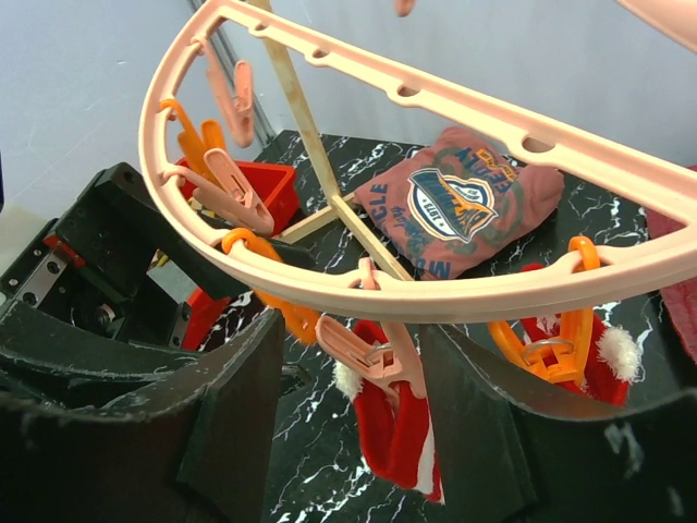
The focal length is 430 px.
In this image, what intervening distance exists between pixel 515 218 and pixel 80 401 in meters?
0.520

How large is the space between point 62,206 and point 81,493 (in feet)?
2.618

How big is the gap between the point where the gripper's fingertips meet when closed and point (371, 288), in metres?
0.025

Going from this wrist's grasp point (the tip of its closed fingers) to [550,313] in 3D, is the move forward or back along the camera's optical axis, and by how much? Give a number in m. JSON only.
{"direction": "back", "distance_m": 0.032}

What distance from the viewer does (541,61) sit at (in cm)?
57.1

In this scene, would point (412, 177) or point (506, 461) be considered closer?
point (506, 461)

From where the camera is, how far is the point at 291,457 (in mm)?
486

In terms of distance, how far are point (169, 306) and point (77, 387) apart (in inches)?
3.99

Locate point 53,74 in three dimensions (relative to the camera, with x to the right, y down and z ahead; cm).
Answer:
(-45.3, -29.0, 63.9)

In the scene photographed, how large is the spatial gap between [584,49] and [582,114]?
0.093 m

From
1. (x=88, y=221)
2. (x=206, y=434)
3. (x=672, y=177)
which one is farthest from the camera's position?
(x=88, y=221)

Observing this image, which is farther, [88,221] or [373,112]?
[373,112]

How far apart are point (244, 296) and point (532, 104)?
1.708 ft

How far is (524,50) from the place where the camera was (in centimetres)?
57.2

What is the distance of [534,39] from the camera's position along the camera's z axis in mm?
556

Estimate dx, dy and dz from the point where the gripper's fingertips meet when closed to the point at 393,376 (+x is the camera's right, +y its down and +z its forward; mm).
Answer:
(17, 22, 11)

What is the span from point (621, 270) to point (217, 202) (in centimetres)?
18.8

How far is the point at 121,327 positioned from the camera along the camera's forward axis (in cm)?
21.0

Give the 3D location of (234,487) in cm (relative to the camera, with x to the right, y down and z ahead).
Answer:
(-2.6, 4.8, 9.2)

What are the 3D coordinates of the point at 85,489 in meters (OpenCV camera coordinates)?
(-0.030, 0.025, 0.048)

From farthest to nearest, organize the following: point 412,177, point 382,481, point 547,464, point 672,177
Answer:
point 412,177 → point 382,481 → point 672,177 → point 547,464

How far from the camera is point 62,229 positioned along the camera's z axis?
19.6 cm

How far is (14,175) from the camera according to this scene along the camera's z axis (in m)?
0.633

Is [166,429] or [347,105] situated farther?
[347,105]

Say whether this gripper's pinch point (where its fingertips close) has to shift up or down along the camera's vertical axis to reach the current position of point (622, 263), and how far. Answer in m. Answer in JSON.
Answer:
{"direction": "up", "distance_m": 0.020}

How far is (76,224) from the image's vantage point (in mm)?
204

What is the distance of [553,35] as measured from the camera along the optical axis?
1.770ft
